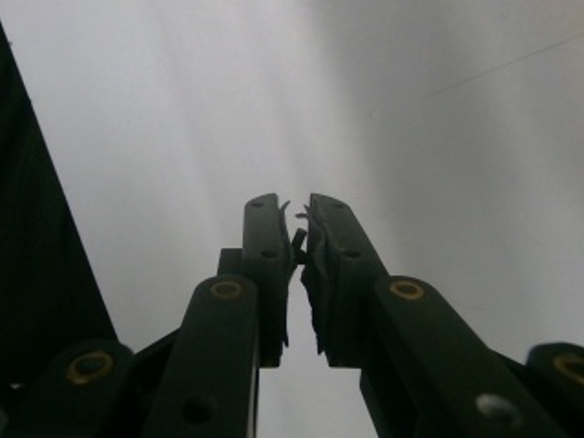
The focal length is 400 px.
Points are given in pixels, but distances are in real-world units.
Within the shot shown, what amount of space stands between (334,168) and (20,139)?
0.754 feet

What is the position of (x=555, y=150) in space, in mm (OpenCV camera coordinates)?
(139, -36, 220)

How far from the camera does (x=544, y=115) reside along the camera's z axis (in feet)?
0.722

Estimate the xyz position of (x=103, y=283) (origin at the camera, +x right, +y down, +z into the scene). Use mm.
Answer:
(-111, 38, 224)

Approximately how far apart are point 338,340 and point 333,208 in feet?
0.129

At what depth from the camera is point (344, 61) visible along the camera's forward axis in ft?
0.725

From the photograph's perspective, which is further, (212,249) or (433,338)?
(212,249)

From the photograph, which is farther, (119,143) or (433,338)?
(119,143)

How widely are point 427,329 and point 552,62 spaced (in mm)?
218

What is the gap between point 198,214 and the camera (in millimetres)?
223

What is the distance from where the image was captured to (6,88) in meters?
0.276

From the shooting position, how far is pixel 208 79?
0.726 feet

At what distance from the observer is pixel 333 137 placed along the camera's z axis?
222 millimetres

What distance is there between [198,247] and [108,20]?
0.141m

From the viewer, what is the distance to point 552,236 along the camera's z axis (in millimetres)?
221

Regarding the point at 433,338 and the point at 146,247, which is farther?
the point at 146,247

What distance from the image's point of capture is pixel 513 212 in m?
0.221

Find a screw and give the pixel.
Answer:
[298,239]
